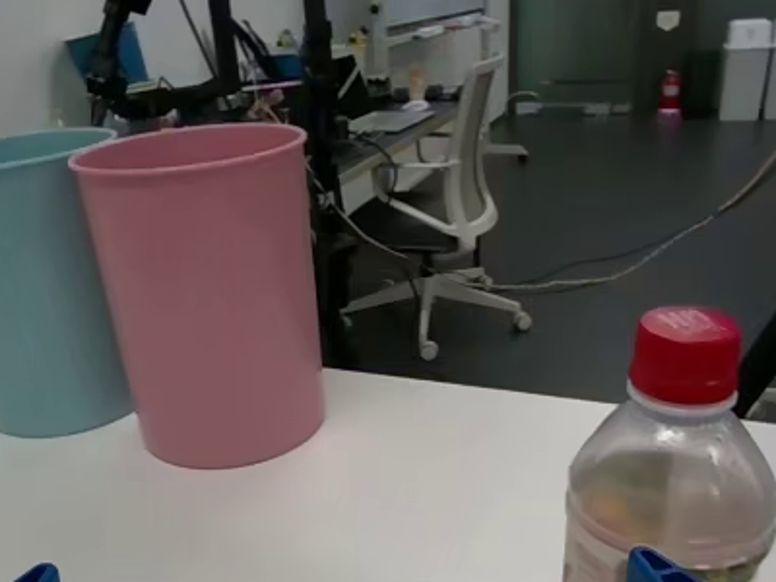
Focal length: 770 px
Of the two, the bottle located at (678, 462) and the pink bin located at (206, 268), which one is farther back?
The pink bin
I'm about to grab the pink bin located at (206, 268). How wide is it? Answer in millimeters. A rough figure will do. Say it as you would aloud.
One hundred forty-three millimetres
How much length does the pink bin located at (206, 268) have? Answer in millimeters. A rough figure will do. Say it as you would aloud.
Two hundred sixty-four millimetres
